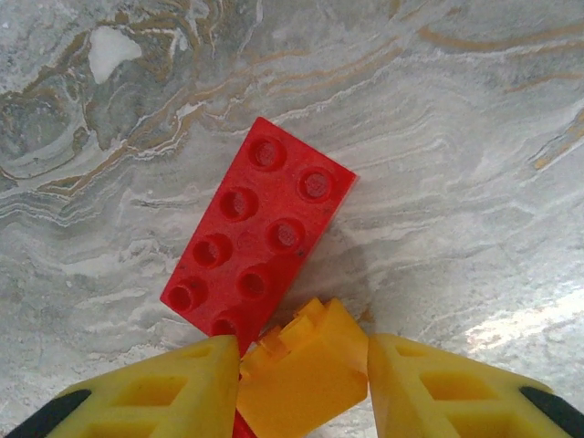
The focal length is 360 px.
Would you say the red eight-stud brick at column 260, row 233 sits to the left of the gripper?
yes

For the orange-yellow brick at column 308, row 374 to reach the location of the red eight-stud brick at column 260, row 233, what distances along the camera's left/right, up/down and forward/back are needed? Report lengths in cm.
1.3 left, 3.8 up, 0.2 forward

